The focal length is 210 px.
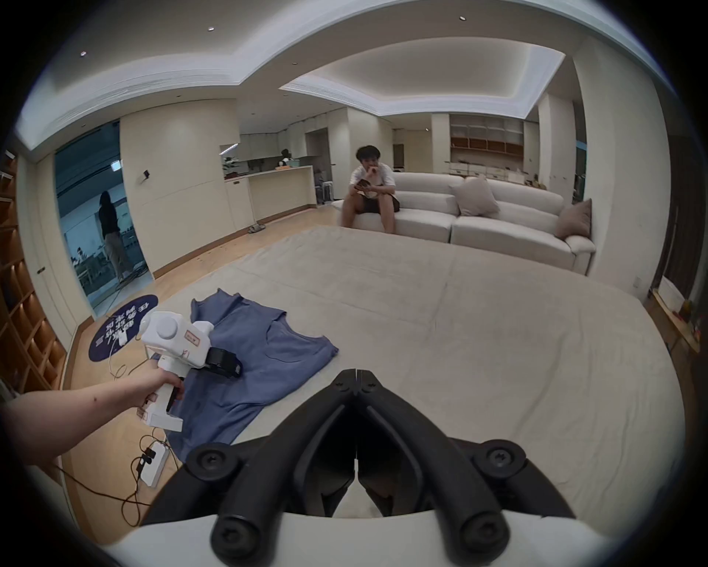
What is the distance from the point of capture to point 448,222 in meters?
1.766

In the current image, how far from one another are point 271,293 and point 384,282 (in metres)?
0.358

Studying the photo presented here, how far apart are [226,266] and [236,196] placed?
2686 mm

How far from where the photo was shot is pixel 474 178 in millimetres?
1789

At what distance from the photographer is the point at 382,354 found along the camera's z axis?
16.01 inches

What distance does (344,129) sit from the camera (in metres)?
4.058

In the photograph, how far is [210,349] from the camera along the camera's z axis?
33.5 cm

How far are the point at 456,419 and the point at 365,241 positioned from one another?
33.71 inches

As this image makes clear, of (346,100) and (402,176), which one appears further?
(346,100)

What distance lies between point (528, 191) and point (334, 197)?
4518 mm

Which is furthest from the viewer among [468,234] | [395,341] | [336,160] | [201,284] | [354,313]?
[336,160]

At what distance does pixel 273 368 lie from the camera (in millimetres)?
384

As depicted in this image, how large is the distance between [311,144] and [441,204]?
15.126 feet

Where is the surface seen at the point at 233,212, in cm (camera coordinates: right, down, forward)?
(-192.4, -113.8, 289.9)

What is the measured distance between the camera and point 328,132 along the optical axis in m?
4.369

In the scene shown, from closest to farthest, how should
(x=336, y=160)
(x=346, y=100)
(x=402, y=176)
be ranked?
(x=402, y=176) → (x=346, y=100) → (x=336, y=160)

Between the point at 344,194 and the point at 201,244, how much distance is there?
353.1 cm

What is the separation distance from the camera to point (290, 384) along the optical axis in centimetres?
35.2

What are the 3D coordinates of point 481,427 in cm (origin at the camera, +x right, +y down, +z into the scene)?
(20.4, 22.9, 24.2)

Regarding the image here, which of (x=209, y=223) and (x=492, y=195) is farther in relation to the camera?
(x=209, y=223)

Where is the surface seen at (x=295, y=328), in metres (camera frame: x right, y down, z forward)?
(-0.140, 0.109, 0.491)

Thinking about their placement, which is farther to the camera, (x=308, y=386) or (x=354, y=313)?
(x=354, y=313)

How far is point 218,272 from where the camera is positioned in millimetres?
834
